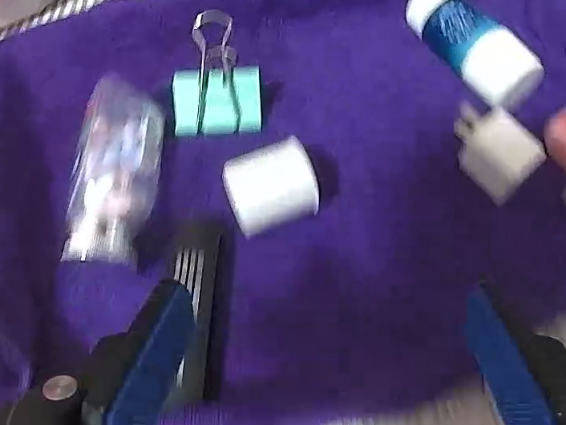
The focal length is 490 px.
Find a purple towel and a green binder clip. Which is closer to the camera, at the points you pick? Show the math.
Purple towel: at (340, 315), depth ≈ 18.8 cm
Green binder clip: at (211, 102), depth ≈ 22.6 cm
Depths: 18.8 < 22.6
Answer: purple towel
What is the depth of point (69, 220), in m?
0.169
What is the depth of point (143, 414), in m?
0.078
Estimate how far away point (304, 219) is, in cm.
21.0
